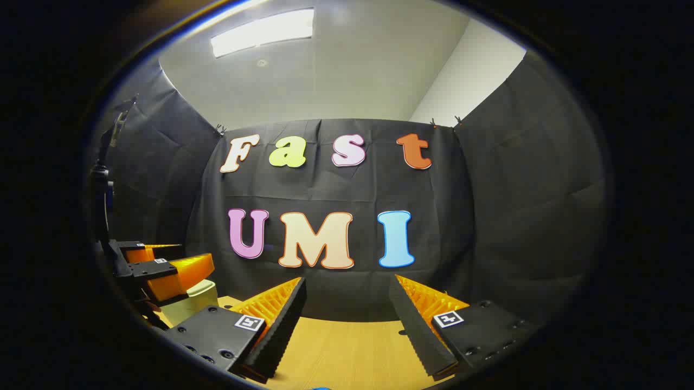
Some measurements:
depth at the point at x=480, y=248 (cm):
66.8
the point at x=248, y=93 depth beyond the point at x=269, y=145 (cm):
62.7
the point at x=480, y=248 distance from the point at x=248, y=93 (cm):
300.8
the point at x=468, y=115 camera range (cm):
78.5
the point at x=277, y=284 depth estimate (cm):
77.2
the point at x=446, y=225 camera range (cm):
75.2
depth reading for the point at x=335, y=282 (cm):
74.8
